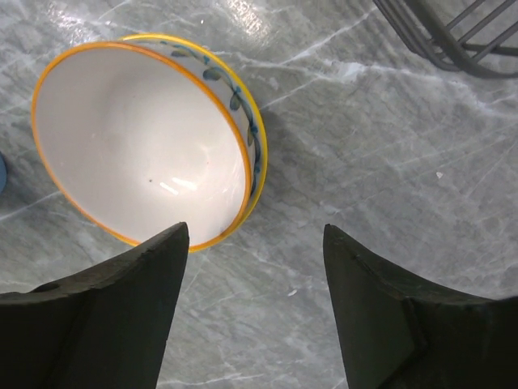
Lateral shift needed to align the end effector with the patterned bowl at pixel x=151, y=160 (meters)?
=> Left 0.070 m.
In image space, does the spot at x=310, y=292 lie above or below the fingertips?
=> Below.
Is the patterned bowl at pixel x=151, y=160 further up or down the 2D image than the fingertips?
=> Up.
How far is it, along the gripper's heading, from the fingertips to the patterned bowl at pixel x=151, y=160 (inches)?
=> ~2.7 in.
